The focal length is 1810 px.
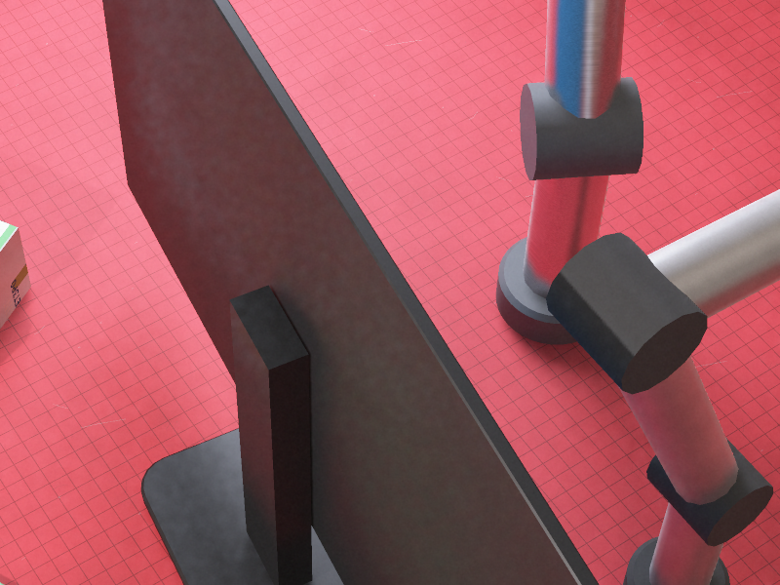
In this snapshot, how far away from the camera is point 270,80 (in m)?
0.923

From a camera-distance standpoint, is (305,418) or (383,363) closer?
(383,363)

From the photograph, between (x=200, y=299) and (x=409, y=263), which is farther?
(x=409, y=263)

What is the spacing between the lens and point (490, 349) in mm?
1380

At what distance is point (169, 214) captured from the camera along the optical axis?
1.260 meters

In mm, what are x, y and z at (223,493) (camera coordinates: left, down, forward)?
(118, 143, 1286)

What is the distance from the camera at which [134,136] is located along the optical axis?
127.8cm

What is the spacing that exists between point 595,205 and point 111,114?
0.452 m

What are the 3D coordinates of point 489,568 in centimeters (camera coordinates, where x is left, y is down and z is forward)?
(-4.7, 13.1, 86.1)

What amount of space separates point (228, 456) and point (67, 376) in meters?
0.145

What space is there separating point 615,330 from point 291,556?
0.422 m

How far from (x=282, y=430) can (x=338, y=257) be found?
200mm

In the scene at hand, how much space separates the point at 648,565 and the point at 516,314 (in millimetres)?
233

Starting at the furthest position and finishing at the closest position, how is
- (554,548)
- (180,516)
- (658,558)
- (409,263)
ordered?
(409,263), (180,516), (658,558), (554,548)

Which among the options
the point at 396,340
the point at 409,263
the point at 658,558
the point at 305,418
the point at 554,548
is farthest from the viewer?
the point at 409,263

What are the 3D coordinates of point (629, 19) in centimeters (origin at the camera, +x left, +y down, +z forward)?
(-21.1, -24.2, 160.1)

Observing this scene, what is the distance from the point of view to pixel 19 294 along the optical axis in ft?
4.561

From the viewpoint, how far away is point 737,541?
1.285m

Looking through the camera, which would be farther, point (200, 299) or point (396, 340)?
point (200, 299)

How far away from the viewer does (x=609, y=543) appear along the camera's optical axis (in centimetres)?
128.1

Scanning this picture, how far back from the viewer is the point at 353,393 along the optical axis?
97.7 cm

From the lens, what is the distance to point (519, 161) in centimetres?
149.6

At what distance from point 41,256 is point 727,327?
53.8cm
